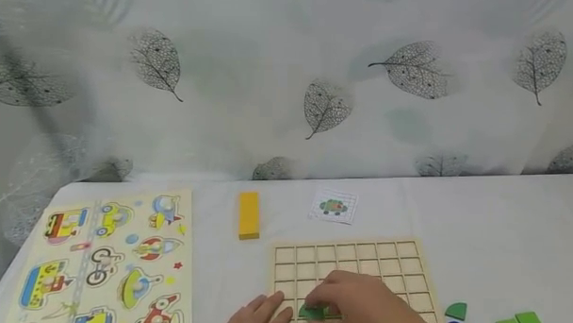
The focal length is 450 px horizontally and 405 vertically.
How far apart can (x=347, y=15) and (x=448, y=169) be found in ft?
1.174

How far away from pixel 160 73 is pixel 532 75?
0.564 m

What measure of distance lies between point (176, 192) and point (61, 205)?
0.179m

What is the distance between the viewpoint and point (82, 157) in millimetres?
779

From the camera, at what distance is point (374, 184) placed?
2.549ft

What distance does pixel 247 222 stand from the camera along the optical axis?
70.3cm

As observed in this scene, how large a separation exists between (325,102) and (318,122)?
0.132 ft

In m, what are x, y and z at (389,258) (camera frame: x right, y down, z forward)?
(0.148, 0.153, 0.640)

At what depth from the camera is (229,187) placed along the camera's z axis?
30.63 inches

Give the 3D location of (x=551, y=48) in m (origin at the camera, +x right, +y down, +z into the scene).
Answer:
(0.385, -0.181, 0.601)

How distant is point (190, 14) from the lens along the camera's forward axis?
1.984ft

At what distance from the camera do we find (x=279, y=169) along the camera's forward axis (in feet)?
2.514

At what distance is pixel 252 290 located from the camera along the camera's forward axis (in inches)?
24.17

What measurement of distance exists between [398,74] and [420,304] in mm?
354

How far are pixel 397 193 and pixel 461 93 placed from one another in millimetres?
214

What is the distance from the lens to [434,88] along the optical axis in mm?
652

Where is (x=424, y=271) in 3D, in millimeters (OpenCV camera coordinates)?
(190, 167, 616)

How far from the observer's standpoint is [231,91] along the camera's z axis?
0.682 meters
